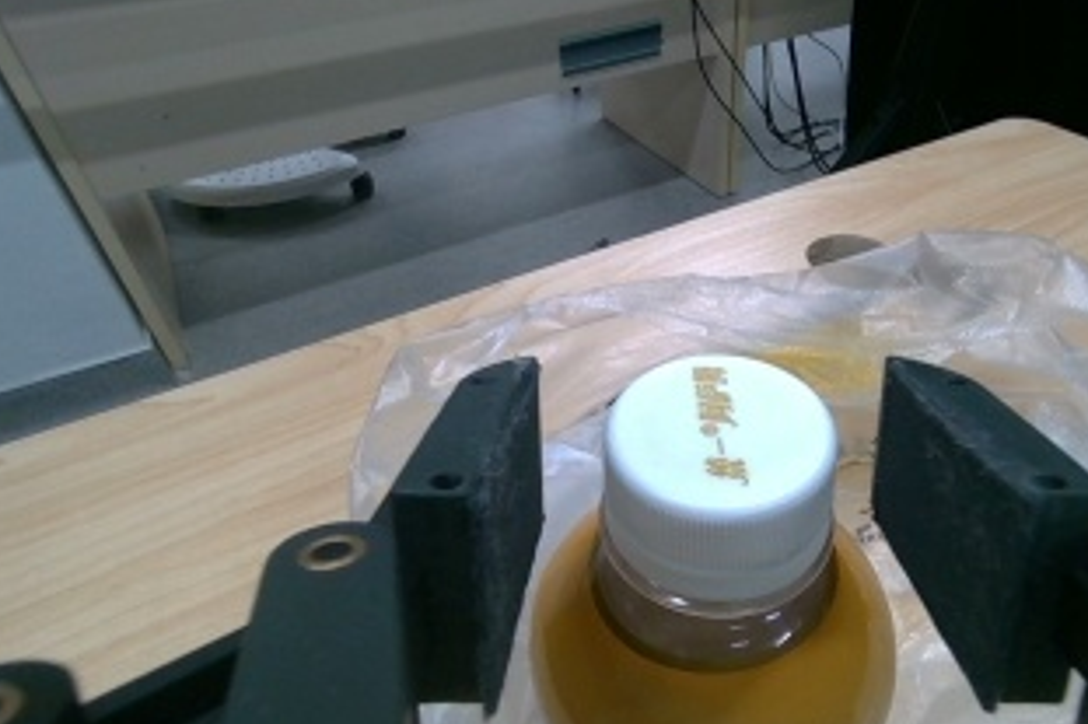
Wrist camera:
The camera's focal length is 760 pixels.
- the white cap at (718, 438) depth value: 9.5 cm
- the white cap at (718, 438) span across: 2.7 cm
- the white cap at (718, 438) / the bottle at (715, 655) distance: 3.0 cm
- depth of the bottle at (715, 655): 10.1 cm
